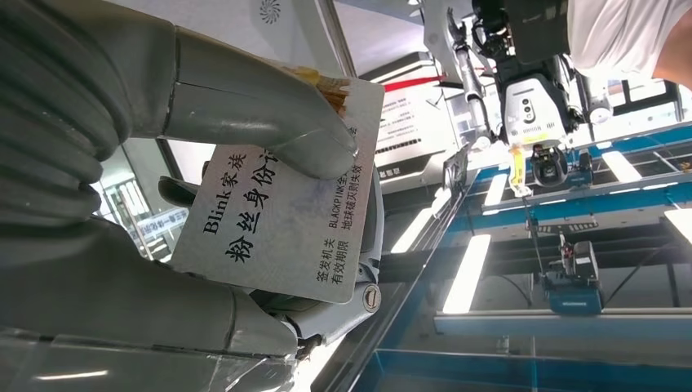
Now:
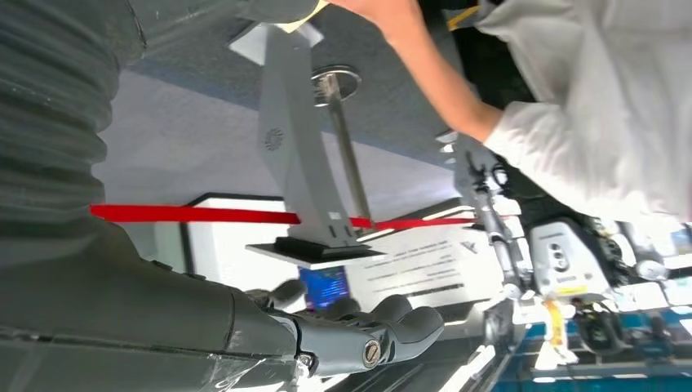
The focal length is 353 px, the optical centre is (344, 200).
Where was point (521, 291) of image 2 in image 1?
[491, 143]
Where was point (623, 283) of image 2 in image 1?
[577, 129]
